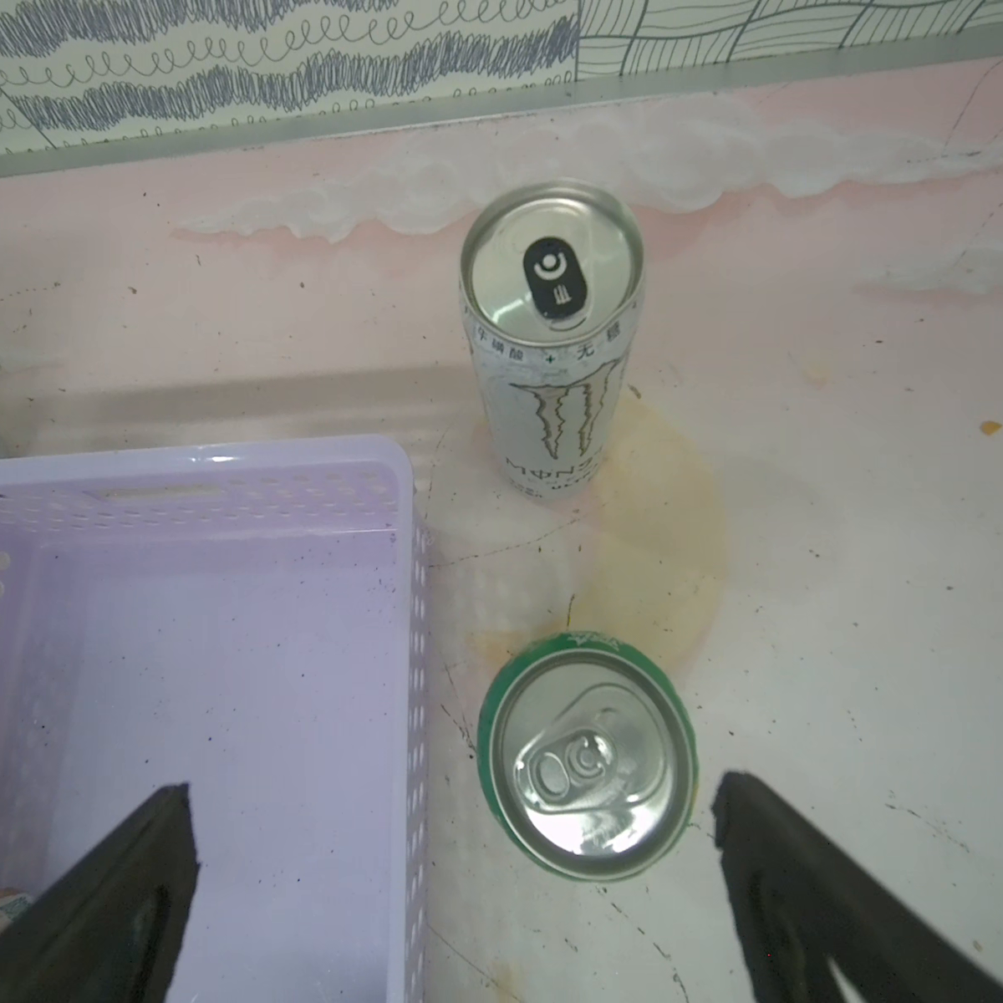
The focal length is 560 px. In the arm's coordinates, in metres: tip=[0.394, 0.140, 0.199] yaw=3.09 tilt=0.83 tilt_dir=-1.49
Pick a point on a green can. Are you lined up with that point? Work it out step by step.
Green can: at (590, 754)
Spot straight below the gripper: (488, 773)
Error right in the image ≈ 0.029 m
Error up in the image ≈ 0.005 m
Image right, in the arm's axes = (cos(yaw), sin(yaw)) = (cos(3.09), sin(3.09)) = (-0.999, 0.052)
Image up, in the arm's axes = (-sin(yaw), cos(yaw)) = (-0.052, -0.999)
Move = error right * image right + error up * image up = 0.029 * (-0.999, 0.052) + 0.005 * (-0.052, -0.999) = (-0.029, -0.003) m
New position = tip + move = (0.394, 0.140) + (-0.029, -0.003) = (0.365, 0.137) m
Distance to move = sqrt((-0.029)^2 + (-0.003)^2) = 0.029 m
Lined up (within 0.02 m)? 0.029 >= 0.02, so no
